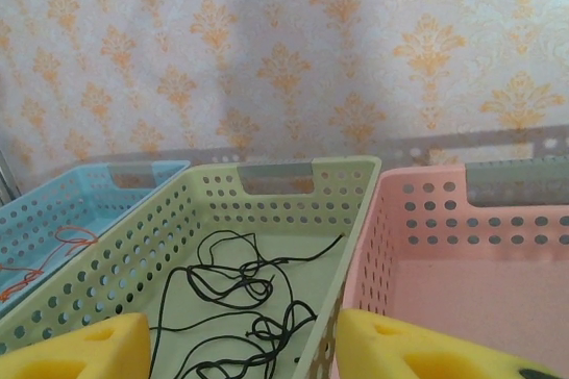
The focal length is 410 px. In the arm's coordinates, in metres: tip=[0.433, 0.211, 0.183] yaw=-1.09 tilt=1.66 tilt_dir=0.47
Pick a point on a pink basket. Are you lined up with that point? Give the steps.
Pink basket: pixel (445, 264)
Spot straight below the gripper: below the image
Gap right in the image: about 0.135 m
Gap up in the image: about 0.207 m
Image right, in the arm's axes = (cos(yaw), sin(yaw)) = (cos(-1.09), sin(-1.09)) = (0.462, -0.887)
Image up, in the arm's axes = (-sin(yaw), cos(yaw)) = (0.887, 0.462)
Move = gap right * image right + gap up * image up = 0.135 * (0.462, -0.887) + 0.207 * (0.887, 0.462) = (0.246, -0.024) m
New position = tip + move = (0.433, 0.211) + (0.246, -0.024) = (0.679, 0.187) m
Distance to move = sqrt(0.246^2 + (-0.024)^2) = 0.247 m
Lined up (within 0.02 m)? 0.247 >= 0.02, so no
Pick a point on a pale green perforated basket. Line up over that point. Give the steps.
Pale green perforated basket: pixel (116, 277)
Spot straight below the gripper: below the image
Gap right in the image: about -0.137 m
Gap up in the image: about 0.220 m
Image right, in the arm's axes = (cos(yaw), sin(yaw)) = (cos(-1.09), sin(-1.09)) = (0.462, -0.887)
Image up, in the arm's axes = (-sin(yaw), cos(yaw)) = (0.887, 0.462)
Move = gap right * image right + gap up * image up = -0.137 * (0.462, -0.887) + 0.220 * (0.887, 0.462) = (0.132, 0.223) m
New position = tip + move = (0.433, 0.211) + (0.132, 0.223) = (0.565, 0.434) m
Distance to move = sqrt(0.132^2 + 0.223^2) = 0.259 m
Lined up already (within 0.02 m)? 0.259 >= 0.02, so no
